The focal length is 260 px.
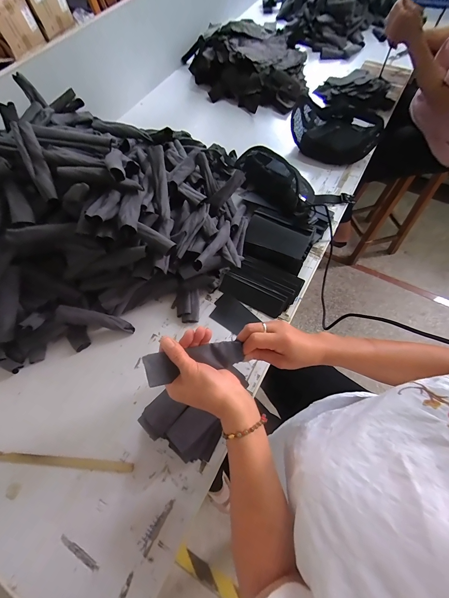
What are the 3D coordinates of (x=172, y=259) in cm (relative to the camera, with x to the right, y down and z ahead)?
(-11.2, -8.4, 56.2)

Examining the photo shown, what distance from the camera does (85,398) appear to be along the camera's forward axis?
20.66 inches

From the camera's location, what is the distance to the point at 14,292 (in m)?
0.512

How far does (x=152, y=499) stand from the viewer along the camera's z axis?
0.451 meters

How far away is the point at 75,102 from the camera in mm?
665

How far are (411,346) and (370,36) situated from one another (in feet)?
4.882

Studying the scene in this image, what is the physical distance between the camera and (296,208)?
2.099 feet

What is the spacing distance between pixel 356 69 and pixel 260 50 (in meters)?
0.436

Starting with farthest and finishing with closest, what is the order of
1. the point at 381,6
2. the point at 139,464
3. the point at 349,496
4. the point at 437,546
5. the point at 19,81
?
the point at 381,6 > the point at 19,81 > the point at 139,464 > the point at 349,496 > the point at 437,546

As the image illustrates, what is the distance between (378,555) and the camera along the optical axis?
0.177 meters

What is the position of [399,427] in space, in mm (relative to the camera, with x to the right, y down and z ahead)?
(169, 124, 252)

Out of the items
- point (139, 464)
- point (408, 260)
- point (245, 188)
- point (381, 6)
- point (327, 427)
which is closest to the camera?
point (327, 427)

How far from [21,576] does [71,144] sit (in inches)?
29.56

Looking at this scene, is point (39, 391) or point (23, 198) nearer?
point (23, 198)

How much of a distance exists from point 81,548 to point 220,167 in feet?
2.959

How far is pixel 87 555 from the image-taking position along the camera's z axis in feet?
1.385

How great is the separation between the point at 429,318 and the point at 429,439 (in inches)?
61.07

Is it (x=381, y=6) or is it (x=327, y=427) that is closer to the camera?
(x=327, y=427)

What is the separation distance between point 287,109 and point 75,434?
1155mm

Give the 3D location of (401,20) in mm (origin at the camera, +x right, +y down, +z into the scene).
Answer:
(567, -891, 835)

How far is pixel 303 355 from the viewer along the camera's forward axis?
1.275 ft

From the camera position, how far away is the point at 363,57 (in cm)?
108.7
